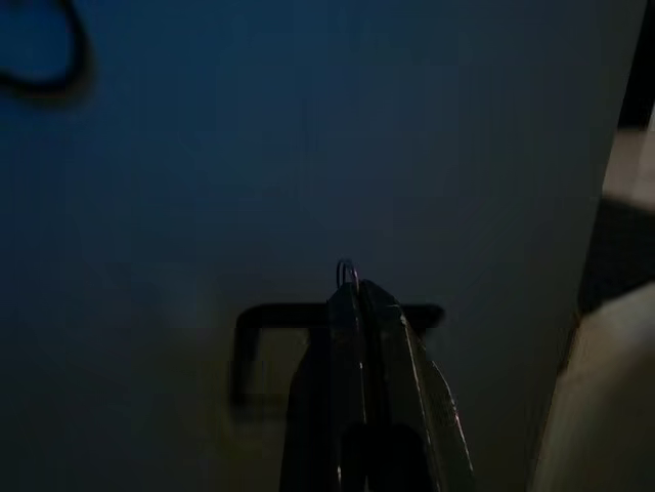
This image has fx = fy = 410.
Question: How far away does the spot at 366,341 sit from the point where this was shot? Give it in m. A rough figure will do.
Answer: about 0.08 metres

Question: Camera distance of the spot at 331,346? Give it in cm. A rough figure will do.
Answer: about 8 centimetres

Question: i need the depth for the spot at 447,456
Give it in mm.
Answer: about 63 millimetres

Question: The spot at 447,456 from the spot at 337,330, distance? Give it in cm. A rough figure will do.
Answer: about 3 centimetres

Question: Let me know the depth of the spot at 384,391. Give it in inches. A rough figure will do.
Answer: about 3 inches

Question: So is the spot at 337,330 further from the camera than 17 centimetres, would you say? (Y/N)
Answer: N

